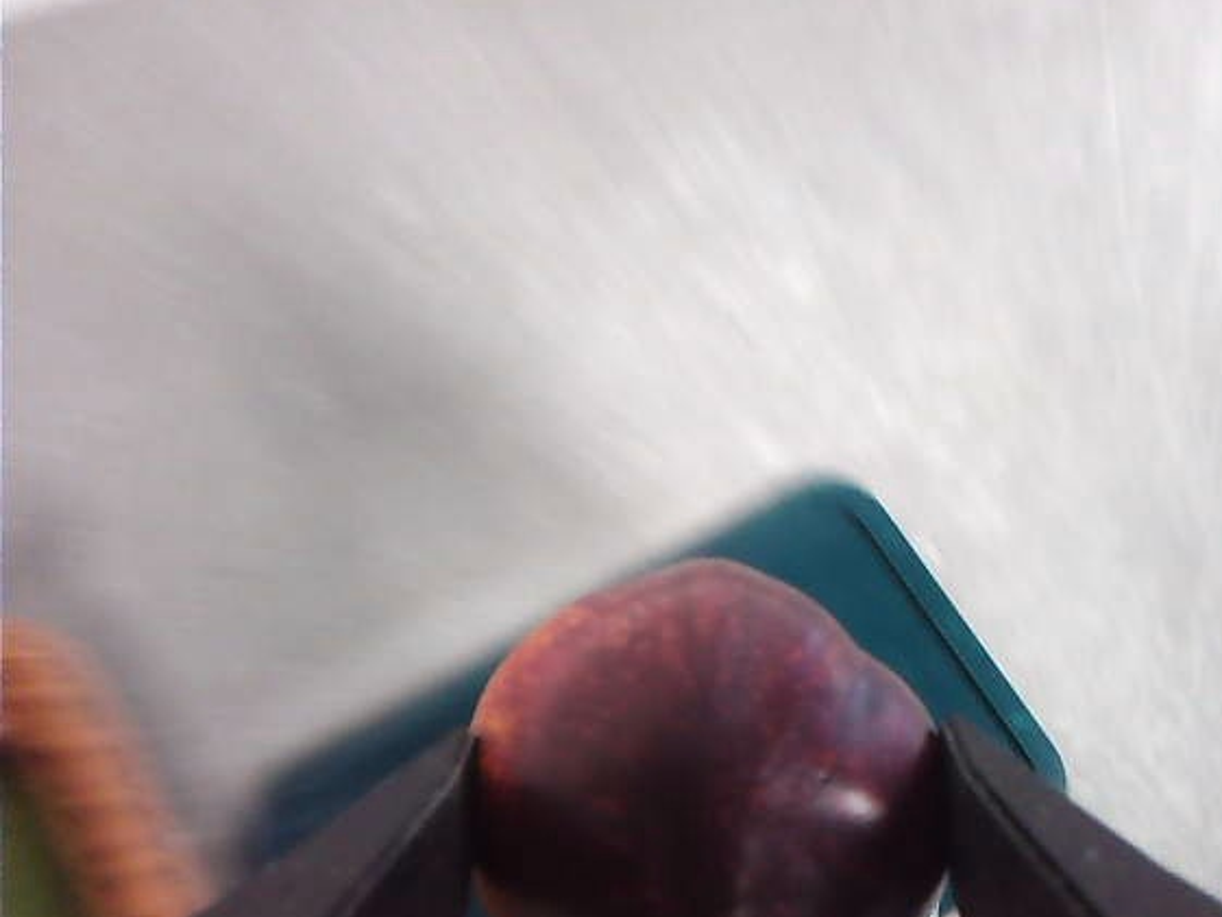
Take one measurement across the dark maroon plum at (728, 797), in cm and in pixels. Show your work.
Actual size ~ 5.2 cm
Edge pixels: (481, 807), (938, 789)
Apparent size = sqrt((938 - 481)**2 + (807 - 789)**2) = 457 px
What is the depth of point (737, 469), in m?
0.410
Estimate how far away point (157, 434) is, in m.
0.369
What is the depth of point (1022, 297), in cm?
46.9
